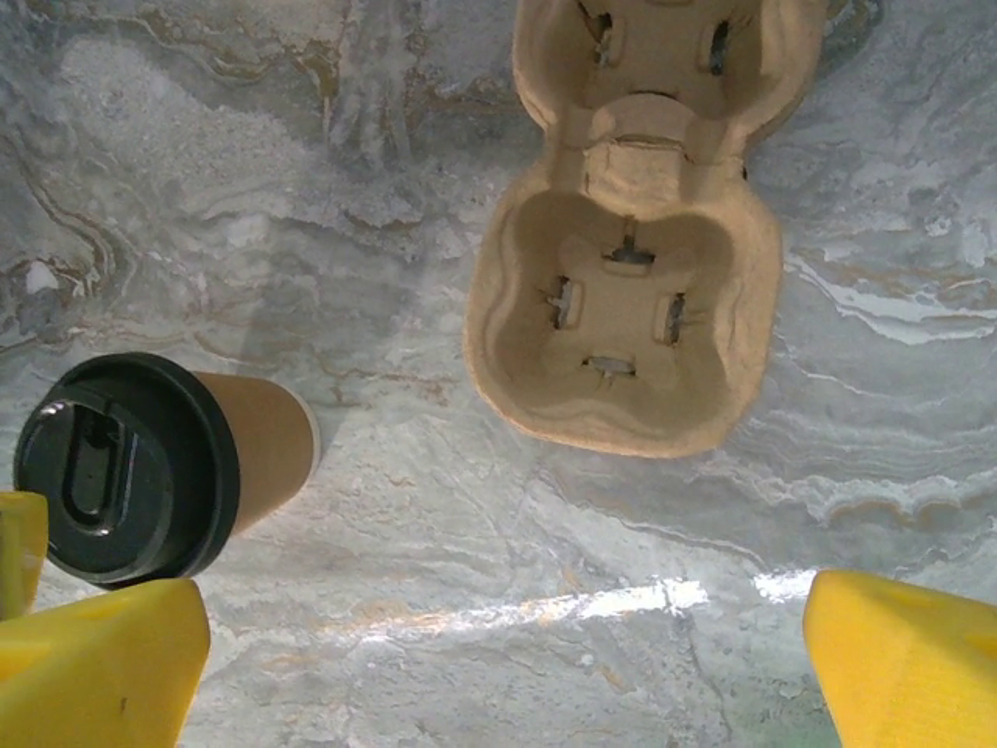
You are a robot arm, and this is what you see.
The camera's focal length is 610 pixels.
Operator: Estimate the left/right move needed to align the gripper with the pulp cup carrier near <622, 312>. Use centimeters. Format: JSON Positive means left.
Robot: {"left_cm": -5.0}
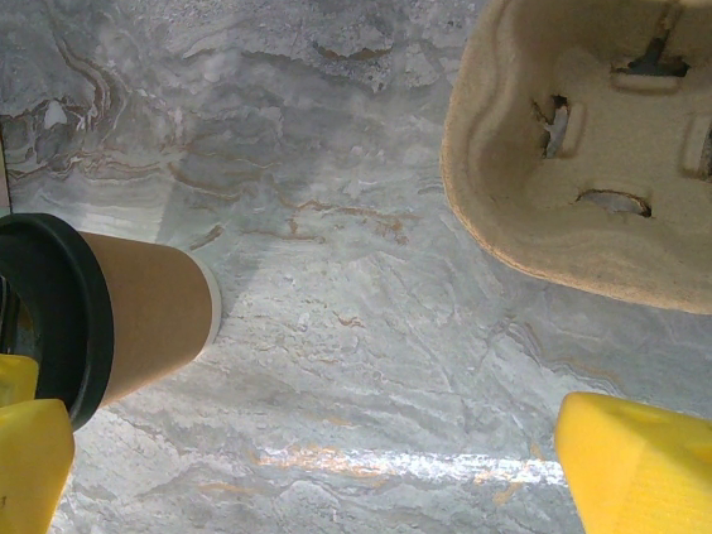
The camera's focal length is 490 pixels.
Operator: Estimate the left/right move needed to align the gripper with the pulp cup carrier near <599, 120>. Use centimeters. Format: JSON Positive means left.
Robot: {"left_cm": -9.9}
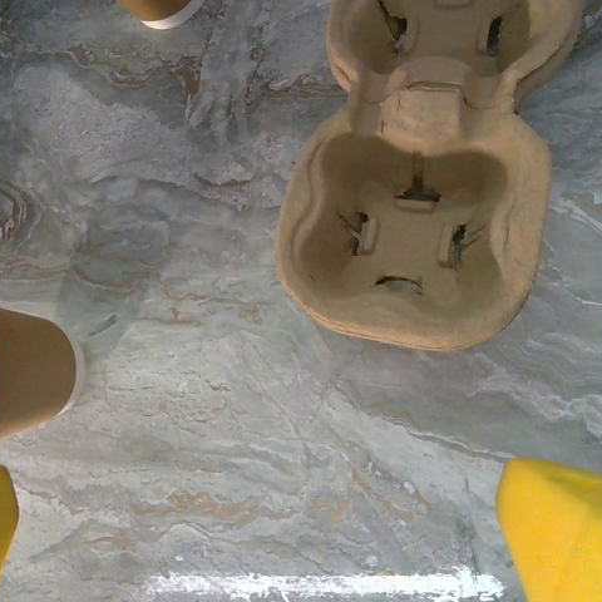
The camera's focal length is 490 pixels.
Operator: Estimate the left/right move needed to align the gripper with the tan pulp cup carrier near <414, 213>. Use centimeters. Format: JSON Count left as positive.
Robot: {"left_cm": -8.0}
